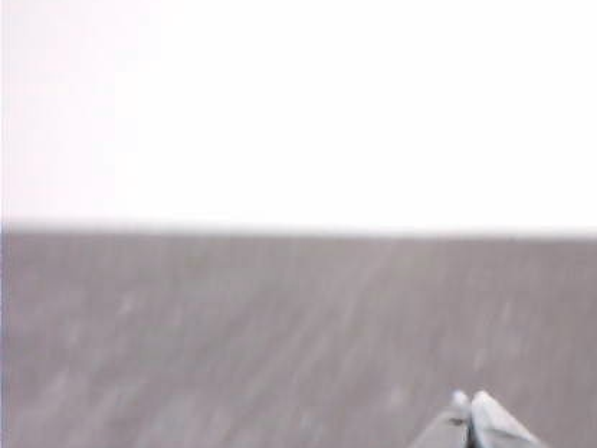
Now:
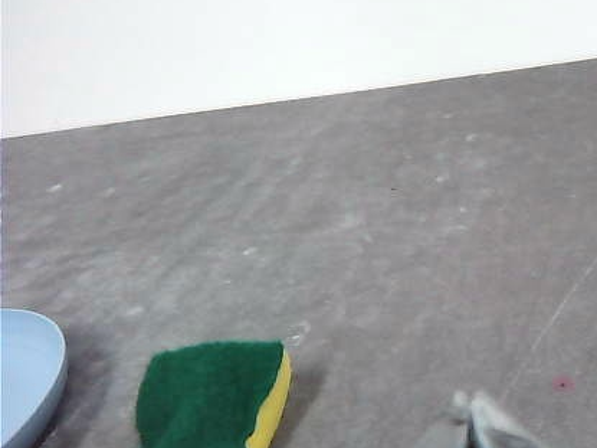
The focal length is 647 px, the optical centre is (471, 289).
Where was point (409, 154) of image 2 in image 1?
[450, 322]
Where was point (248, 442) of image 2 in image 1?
out of view
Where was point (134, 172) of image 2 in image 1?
[200, 298]
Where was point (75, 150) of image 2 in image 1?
[144, 260]
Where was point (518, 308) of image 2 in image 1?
out of view
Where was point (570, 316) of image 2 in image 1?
out of view
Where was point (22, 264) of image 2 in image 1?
[98, 391]
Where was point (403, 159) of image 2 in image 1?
[445, 327]
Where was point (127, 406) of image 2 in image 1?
out of view
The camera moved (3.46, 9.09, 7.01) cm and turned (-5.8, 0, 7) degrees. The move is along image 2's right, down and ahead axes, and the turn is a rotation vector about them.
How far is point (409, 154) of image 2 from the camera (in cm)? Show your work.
Match in image 1: (450, 322)
Lens distortion: small
Without the rotation = (450, 322) rotated by (5.8, 0, -7) degrees = (450, 259)
Disparity in y = 259 - 154 = 105 px
Pixels from centre = 259 - 289 = -30 px
Depth = (focal length · move down - pixels from centre · move ahead) / disparity = (647 · 9.09 - (-30) · 7.01) / 105 = (5881.23 - (-210.3)) / 105 = 6091.53 / 105 = 58.0 cm
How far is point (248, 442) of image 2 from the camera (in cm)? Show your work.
Match in image 1: out of view, so can't triangulate
Depth by eye ≈ 27.6 cm
